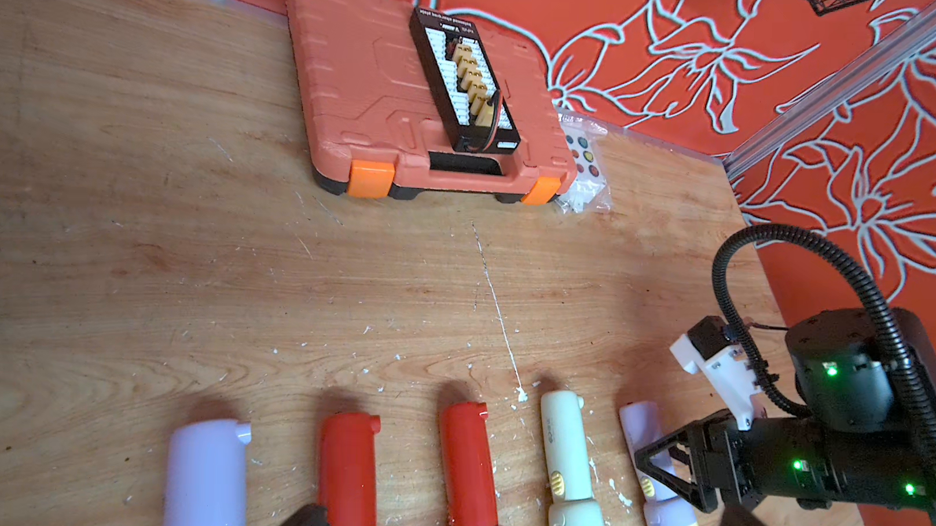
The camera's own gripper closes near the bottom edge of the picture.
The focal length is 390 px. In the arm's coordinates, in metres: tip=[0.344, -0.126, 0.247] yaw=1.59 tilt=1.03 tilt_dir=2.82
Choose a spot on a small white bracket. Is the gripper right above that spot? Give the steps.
Small white bracket: at (718, 366)
Spot straight below the gripper: (369, 518)
Gap right in the picture ≈ 0.249 m
Gap up in the picture ≈ 0.107 m
Picture right, in the arm's axes = (cos(yaw), sin(yaw)) = (cos(1.59), sin(1.59)) = (-0.019, 1.000)
Picture up, in the arm's axes = (-sin(yaw), cos(yaw)) = (-1.000, -0.019)
Move = gap right × picture right + gap up × picture up = 0.249 × (-0.019, 1.000) + 0.107 × (-1.000, -0.019) = (-0.112, 0.247) m
Target = tip + move = (0.344, -0.126) + (-0.112, 0.247) = (0.232, 0.121) m
Distance to move = √((-0.112)² + 0.247²) = 0.271 m
Lined up (within 0.02 m)? 0.271 ≥ 0.02, so no
